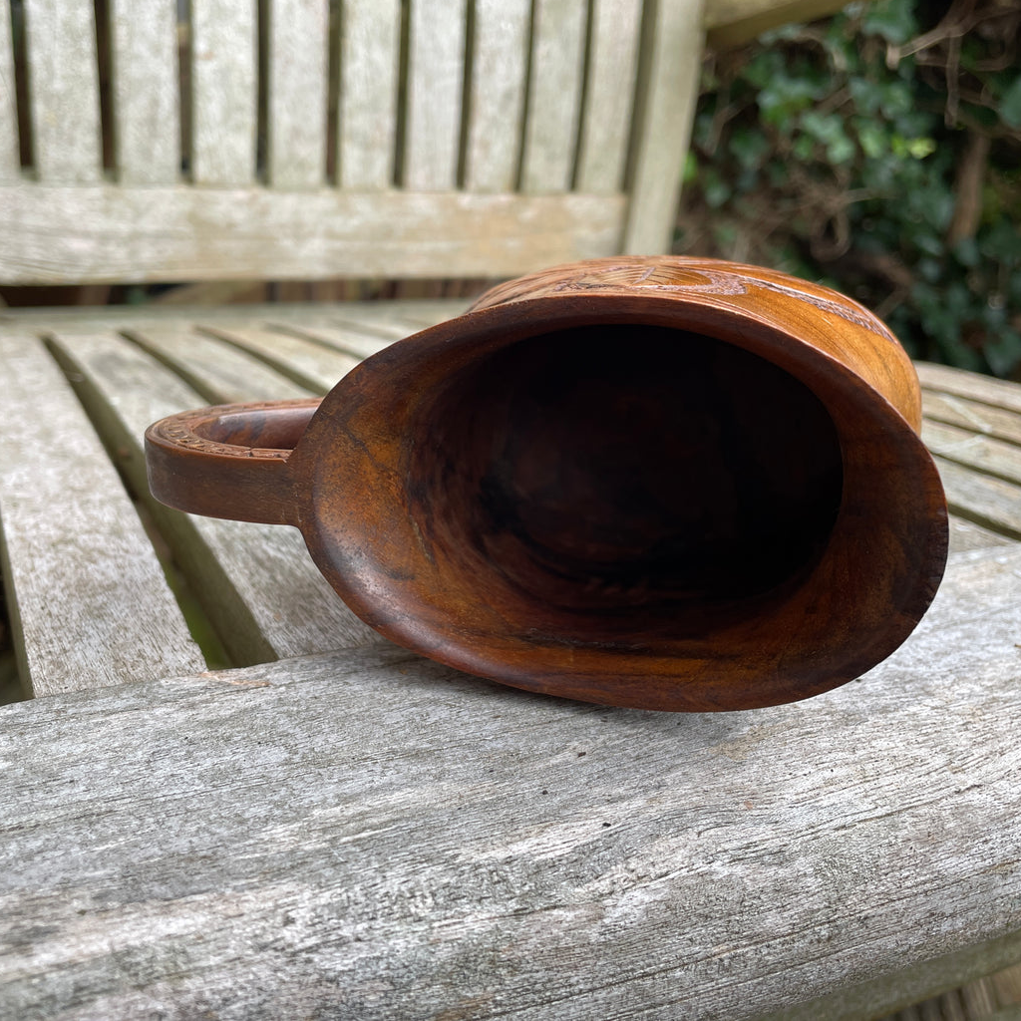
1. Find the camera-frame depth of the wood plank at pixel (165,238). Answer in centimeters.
76.1 cm
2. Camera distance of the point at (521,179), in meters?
0.839 m
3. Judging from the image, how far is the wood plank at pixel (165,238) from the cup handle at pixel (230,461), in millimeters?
498 mm
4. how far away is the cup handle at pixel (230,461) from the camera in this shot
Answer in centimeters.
29.4 cm
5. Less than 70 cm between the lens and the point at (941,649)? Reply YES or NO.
YES
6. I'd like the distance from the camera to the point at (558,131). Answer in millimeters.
834 mm
